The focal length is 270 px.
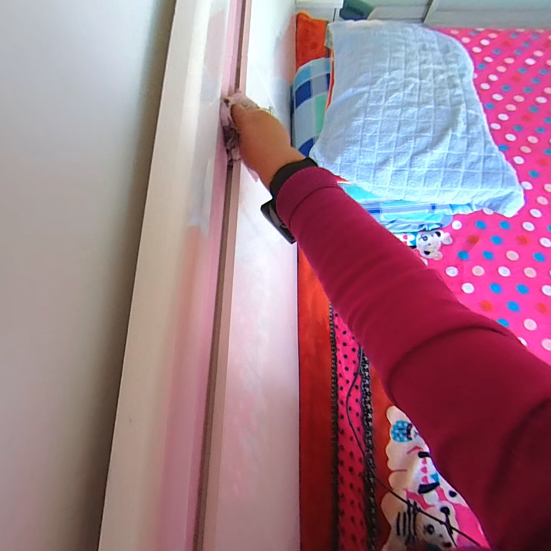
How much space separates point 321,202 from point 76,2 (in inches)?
10.87

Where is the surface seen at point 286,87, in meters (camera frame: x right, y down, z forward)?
(0.033, -0.568, 0.808)

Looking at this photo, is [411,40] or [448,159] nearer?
[448,159]

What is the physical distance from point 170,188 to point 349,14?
167.5 centimetres

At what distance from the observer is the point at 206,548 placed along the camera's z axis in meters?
0.289

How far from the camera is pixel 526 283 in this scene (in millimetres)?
738

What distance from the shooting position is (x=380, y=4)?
1.392m

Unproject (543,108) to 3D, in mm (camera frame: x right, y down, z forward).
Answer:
(877, -547, 875)

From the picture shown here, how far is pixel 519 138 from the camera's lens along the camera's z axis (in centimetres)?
85.1

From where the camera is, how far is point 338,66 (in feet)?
2.114

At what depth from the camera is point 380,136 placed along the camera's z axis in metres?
0.534

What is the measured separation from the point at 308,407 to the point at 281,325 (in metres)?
0.198

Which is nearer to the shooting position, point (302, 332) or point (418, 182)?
point (418, 182)

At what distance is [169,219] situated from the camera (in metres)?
0.223

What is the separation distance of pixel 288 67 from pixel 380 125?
55.8cm

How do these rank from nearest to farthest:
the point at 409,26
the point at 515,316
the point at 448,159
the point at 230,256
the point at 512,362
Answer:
the point at 512,362 < the point at 230,256 < the point at 448,159 < the point at 409,26 < the point at 515,316

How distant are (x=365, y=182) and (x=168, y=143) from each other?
0.403m

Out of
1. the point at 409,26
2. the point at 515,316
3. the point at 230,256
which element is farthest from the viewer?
the point at 515,316

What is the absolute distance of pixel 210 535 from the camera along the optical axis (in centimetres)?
29.5

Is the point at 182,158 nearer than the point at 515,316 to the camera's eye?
Yes

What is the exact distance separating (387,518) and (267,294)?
21.31 inches

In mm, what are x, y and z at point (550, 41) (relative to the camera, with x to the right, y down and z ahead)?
(1005, -855, 978)

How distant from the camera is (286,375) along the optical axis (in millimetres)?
625
